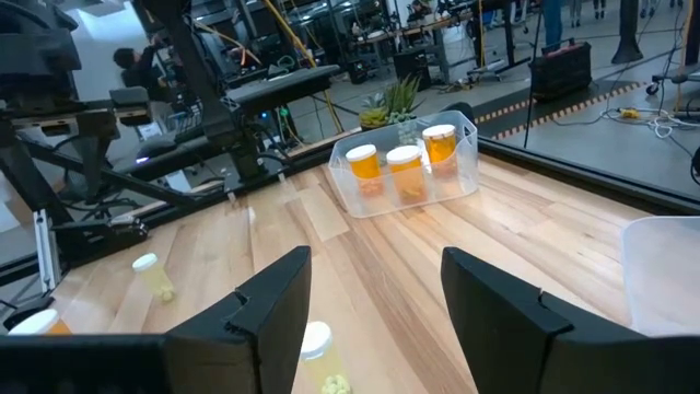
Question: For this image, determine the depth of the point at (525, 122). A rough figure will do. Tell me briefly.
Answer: It's about 2790 mm away.

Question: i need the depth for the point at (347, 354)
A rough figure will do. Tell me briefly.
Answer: 296 mm.

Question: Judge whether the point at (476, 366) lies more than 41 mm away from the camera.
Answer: Yes.

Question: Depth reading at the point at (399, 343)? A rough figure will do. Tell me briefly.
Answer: Close to 291 mm.

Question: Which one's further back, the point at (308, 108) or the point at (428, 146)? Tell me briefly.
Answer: It's the point at (308, 108).

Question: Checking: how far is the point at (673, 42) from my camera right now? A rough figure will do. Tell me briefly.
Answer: Around 3399 mm.

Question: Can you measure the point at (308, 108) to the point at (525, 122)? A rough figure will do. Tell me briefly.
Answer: Close to 2400 mm.

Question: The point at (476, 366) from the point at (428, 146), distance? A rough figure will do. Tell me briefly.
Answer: Somewhere around 454 mm.

